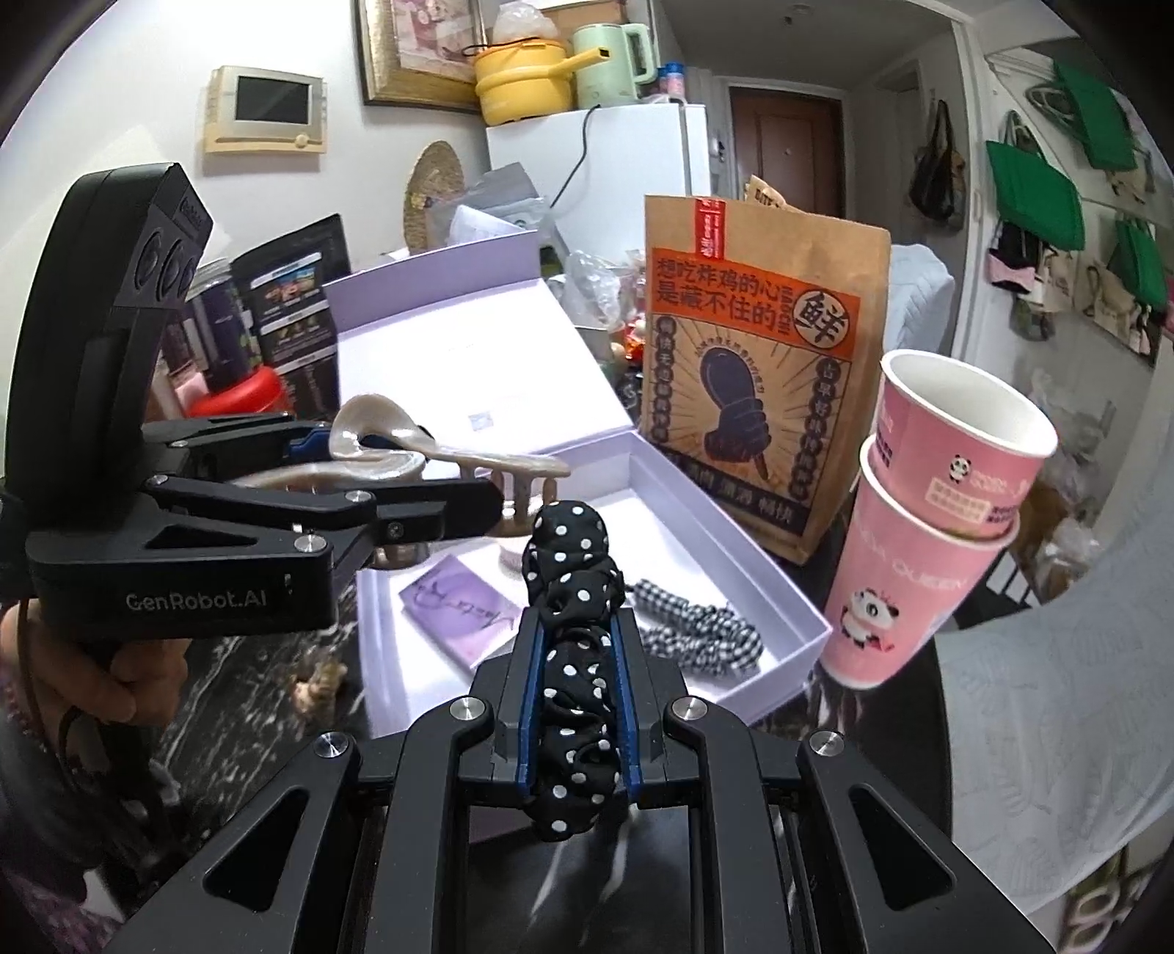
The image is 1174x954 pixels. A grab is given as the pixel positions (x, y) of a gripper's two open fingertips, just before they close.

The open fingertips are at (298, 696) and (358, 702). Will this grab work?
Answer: Yes

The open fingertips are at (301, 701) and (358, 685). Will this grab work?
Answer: Yes

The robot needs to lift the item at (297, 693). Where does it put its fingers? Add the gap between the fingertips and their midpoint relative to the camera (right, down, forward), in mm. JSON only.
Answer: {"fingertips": [[310, 757], [343, 643]], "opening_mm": 88, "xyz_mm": [-161, 125, 238]}

